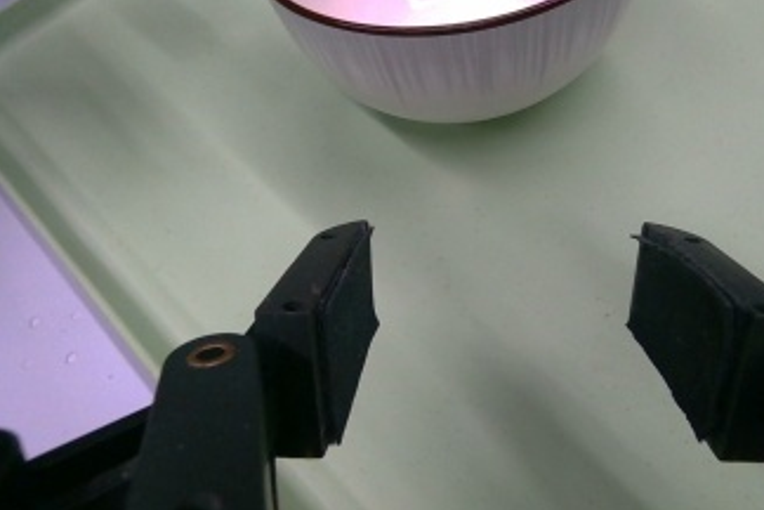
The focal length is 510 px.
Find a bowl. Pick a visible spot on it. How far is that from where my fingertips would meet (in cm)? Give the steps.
Where the fingertips would meet: pixel (499, 280), depth ≈ 11.2 cm
Bowl: pixel (451, 38), depth ≈ 11.6 cm
Forward = object depth - fingertip depth = 11.6 - 11.2 = 0.4 cm
Right of the fingertips ≈ -1.0 cm
Down from the fingertips ≈ -5.4 cm
Straight-line distance = √(forward² + right² + down²) = √(0.4² + (-1.0)² + (-5.4)²) = 5.5 cm
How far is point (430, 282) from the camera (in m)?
0.159
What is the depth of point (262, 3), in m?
0.226
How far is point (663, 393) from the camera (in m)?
0.137
